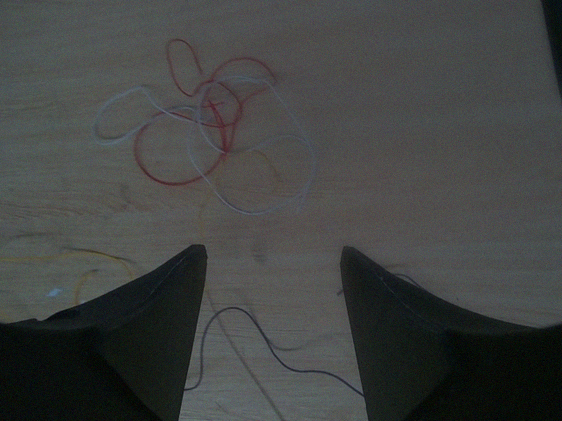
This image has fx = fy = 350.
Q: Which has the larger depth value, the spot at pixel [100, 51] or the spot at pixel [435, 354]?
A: I think the spot at pixel [100, 51].
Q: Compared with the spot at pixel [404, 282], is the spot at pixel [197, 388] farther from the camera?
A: Yes.
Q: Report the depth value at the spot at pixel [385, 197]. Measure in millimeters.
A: The depth is 335 mm.
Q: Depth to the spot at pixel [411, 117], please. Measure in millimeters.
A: Maybe 342 mm.
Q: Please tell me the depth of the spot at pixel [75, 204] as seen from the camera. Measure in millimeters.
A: 371 mm from the camera.
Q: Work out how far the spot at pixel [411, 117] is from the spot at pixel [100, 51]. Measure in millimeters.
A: approx 355 mm
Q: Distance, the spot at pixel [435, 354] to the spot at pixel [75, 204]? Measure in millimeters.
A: Estimated: 399 mm.
